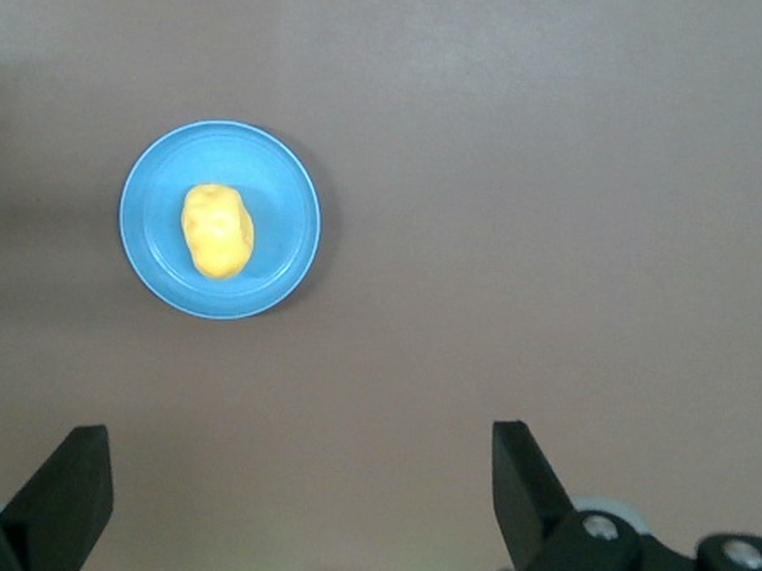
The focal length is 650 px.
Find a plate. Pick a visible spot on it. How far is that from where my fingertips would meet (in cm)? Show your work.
Where the fingertips would meet: pixel (301, 434), depth ≈ 16.4 cm
Plate: pixel (234, 153), depth ≈ 64.9 cm
Forward = object depth - fingertip depth = 64.9 - 16.4 = 48.5 cm
Right of the fingertips ≈ -9.9 cm
Down from the fingertips ≈ -10.3 cm
Distance = √(forward² + right² + down²) = √(48.5² + (-9.9)² + (-10.3)²) = 50.6 cm
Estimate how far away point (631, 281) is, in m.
0.66
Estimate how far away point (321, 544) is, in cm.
71.1
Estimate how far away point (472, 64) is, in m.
0.64
